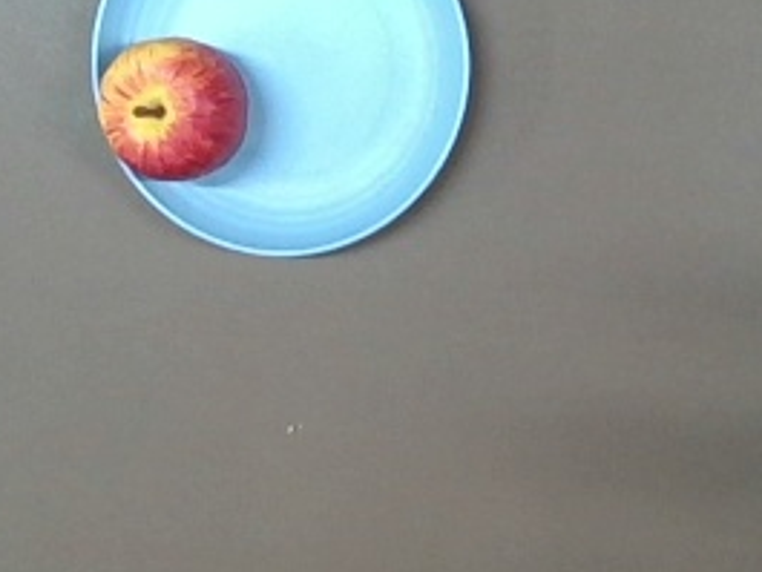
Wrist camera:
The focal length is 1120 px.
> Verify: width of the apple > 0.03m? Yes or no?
Yes.
